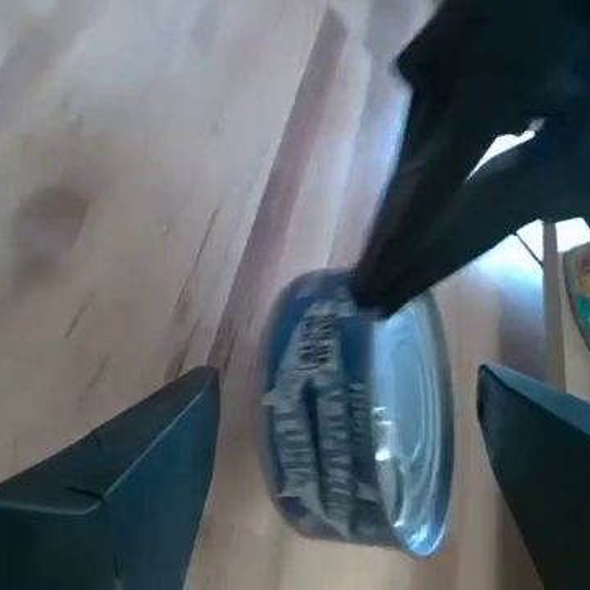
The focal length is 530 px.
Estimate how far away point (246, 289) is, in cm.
20.8
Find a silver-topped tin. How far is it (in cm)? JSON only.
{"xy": [358, 428], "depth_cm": 12.5}
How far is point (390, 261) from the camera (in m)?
0.132
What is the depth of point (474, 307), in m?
0.350
